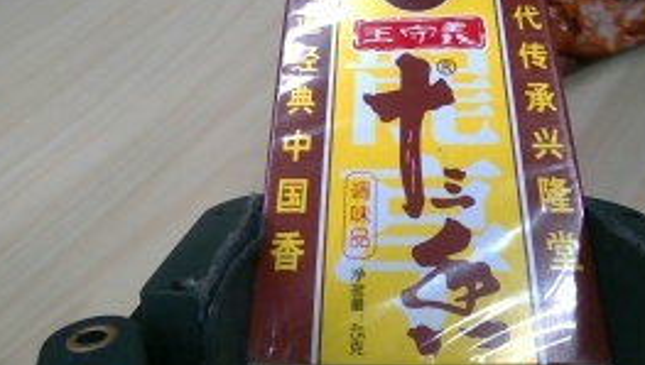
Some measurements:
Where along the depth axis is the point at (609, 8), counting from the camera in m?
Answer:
0.22m
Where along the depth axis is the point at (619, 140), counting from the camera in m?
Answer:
0.19m
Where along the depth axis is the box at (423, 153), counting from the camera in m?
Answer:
0.09m
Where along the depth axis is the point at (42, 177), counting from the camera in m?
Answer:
0.28m
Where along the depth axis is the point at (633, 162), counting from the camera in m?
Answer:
0.18m
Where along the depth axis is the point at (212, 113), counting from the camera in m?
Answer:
0.27m
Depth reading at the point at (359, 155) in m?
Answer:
0.09m
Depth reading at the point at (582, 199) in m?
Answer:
0.08m
